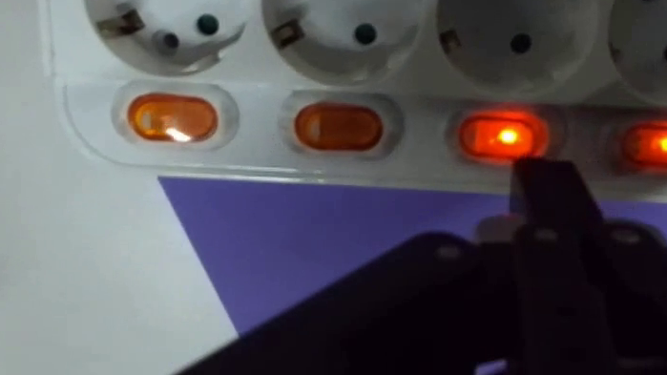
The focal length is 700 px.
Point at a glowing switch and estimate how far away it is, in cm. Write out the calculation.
Pixel: (503, 135)
Edges: (459, 136), (548, 136)
Size in the image = 548 − 459 = 89 px
Physical size ≈ 2.3 cm
Depth = focal length × physical size / size in the image = 700 × 2.3 / 89 = 18.1 cm
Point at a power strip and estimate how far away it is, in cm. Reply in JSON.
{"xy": [602, 92], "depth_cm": 17.6}
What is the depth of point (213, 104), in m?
0.176
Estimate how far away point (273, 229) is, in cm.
22.5
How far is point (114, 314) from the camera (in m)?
0.231
